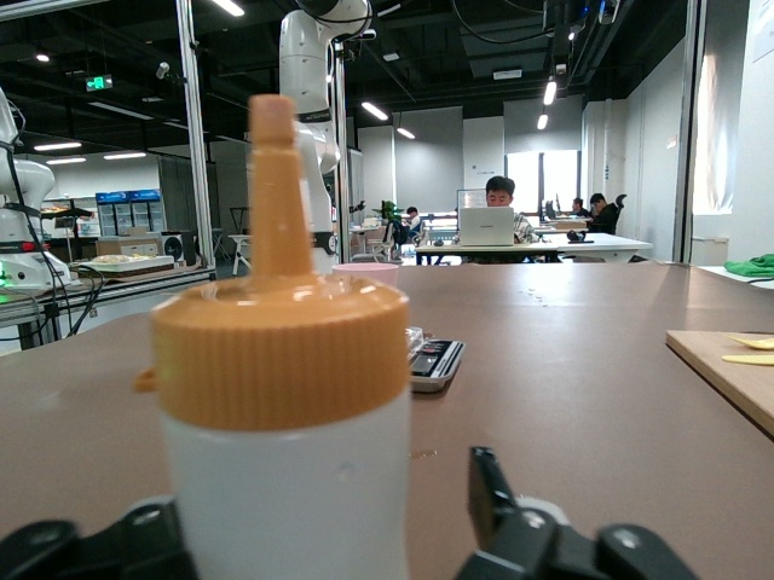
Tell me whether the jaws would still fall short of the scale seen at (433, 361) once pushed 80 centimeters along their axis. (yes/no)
No.
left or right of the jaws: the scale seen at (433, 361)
Right.
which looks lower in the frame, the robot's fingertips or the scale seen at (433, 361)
The robot's fingertips.
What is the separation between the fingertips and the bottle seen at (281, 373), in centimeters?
10.3 centimeters.
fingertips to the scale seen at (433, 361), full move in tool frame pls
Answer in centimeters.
6.1 centimeters right, 5.5 centimeters down, 33.7 centimeters forward.
